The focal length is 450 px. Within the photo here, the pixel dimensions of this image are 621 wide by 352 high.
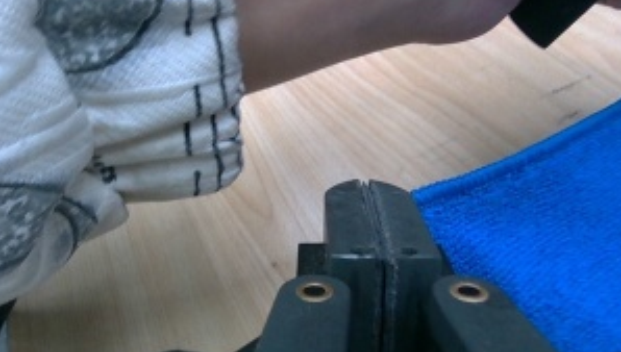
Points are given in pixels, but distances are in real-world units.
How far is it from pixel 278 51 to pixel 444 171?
0.127 metres

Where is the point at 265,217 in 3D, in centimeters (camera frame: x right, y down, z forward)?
(-2.3, 2.1, 23.2)

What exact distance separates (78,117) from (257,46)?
0.183ft

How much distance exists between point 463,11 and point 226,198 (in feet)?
0.485

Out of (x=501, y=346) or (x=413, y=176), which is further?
(x=413, y=176)

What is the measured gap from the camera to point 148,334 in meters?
0.195

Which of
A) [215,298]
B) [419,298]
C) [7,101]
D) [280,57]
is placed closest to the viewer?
[419,298]

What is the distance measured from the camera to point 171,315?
0.657ft

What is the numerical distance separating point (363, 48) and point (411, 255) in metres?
0.100

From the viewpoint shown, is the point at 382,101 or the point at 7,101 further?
the point at 382,101

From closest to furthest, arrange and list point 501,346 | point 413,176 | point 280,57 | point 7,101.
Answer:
point 501,346
point 7,101
point 280,57
point 413,176

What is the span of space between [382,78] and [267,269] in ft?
0.514

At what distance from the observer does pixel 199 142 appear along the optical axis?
13.0cm

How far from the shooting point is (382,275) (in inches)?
3.11

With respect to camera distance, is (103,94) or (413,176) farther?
(413,176)

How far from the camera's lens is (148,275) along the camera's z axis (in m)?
0.217

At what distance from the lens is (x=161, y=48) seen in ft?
0.378

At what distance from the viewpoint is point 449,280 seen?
0.072 metres

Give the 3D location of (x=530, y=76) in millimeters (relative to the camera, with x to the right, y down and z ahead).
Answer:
(138, -63, 280)

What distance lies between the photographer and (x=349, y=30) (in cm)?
15.0

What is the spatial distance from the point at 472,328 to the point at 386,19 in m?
0.119

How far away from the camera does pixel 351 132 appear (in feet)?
0.877

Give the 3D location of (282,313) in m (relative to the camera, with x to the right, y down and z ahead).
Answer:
(-0.004, 0.020, 0.065)
